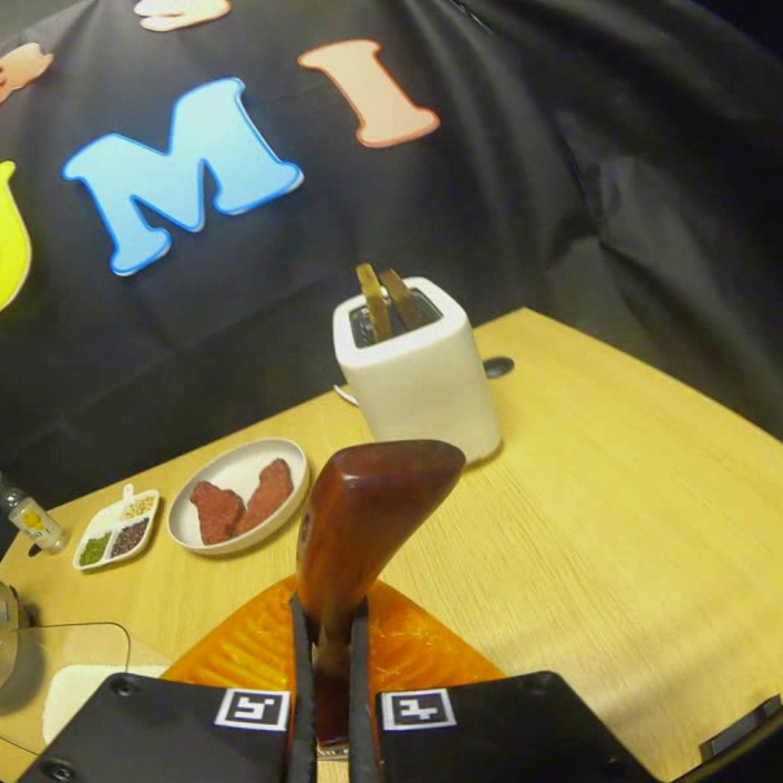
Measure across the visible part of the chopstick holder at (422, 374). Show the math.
Actual size ≈ 11.8 cm
Opposite edges: (353, 402), (481, 357)
Size in the image = √((481 − 353)² + (402 − 357)²) = 136 px
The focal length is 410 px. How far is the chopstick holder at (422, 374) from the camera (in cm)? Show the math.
Distance from the camera = focal length × actual size / size in the image = 410 × 11.8 / 136 = 35.6 cm
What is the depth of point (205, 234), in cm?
62.4
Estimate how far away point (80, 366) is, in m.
0.68
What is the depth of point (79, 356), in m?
0.68
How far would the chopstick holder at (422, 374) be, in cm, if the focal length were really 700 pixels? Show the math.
Distance from the camera = focal length × actual size / size in the image = 700 × 11.8 / 136 = 60.7 cm
